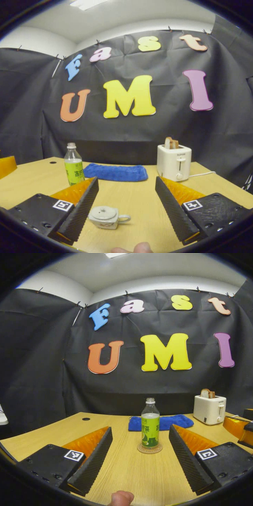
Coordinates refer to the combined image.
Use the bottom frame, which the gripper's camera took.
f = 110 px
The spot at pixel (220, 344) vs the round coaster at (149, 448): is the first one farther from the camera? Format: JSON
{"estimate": true}
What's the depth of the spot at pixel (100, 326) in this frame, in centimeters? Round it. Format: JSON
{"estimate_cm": 91}
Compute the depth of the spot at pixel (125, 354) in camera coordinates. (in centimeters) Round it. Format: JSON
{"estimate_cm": 77}
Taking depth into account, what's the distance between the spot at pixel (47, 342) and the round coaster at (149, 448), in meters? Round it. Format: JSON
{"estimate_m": 1.05}
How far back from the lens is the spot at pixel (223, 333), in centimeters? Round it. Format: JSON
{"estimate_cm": 57}
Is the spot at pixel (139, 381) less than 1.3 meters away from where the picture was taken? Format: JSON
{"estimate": true}
